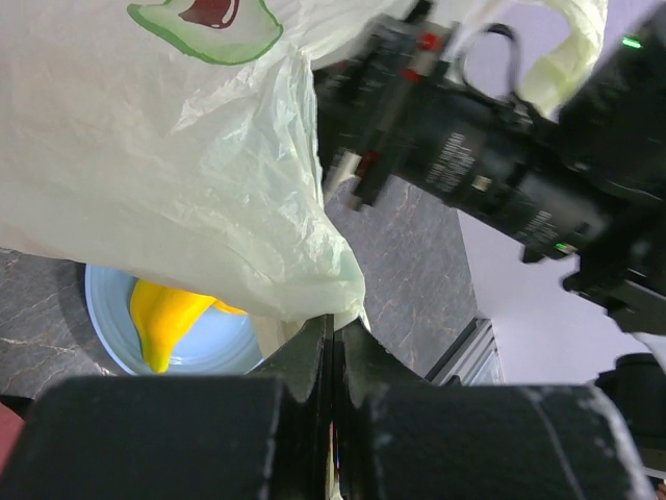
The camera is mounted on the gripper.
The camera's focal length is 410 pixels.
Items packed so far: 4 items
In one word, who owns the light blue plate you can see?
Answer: Unknown
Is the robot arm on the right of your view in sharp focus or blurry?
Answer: Somewhat blurry
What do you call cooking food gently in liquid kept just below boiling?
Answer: Simmering
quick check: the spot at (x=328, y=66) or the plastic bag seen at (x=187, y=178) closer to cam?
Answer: Between the spot at (x=328, y=66) and the plastic bag seen at (x=187, y=178), the one closer to the camera is the plastic bag seen at (x=187, y=178).
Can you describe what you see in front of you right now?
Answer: My dark gripper is at the bottom of the view, at a thin, pale plastic bag with a green and dark red print on it. Behind the bag, a yellow object sits on a light blue plate on a dark grey, marbled surface. Another black robot arm with cables and small green lights is on the right, near a pale wall.
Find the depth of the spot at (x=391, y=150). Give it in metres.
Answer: The camera sees the spot at (x=391, y=150) at a depth of 0.193 metres.
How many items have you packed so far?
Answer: 4 items
